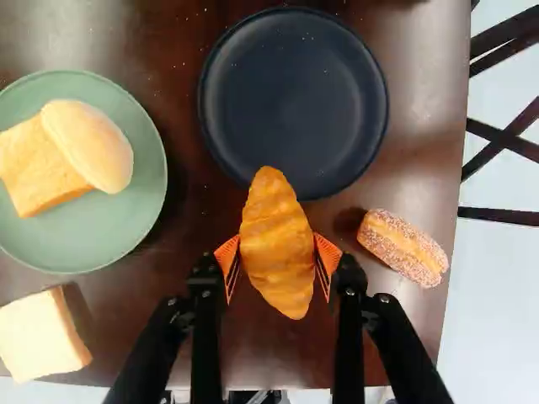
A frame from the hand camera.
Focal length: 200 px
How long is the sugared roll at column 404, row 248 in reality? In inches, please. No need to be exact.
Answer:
The longest side of the sugared roll at column 404, row 248 is approximately 5 inches.
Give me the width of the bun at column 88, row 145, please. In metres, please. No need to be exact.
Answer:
To fit around the bun at column 88, row 145, the fingers should spread 0.06 metres.
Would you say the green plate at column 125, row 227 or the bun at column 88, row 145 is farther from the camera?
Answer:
Between the green plate at column 125, row 227 and the bun at column 88, row 145, the object deeper in the scene is the green plate.
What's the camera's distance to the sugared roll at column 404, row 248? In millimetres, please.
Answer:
The depth of the sugared roll at column 404, row 248 is 251 millimetres.
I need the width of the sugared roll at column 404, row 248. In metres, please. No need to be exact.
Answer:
The estimated width of the sugared roll at column 404, row 248 is 0.06 metres.
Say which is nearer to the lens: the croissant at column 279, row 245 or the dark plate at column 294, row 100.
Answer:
Of the croissant at column 279, row 245 and the dark plate at column 294, row 100, the lower depth value goes to the croissant.
